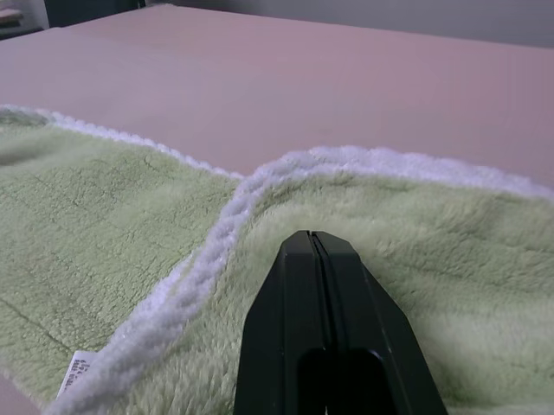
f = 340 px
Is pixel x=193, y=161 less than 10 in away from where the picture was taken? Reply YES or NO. YES
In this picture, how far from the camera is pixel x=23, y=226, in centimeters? 12.6
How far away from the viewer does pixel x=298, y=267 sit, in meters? 0.072
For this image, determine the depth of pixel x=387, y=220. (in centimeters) 9.9
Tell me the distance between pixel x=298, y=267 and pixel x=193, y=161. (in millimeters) 95
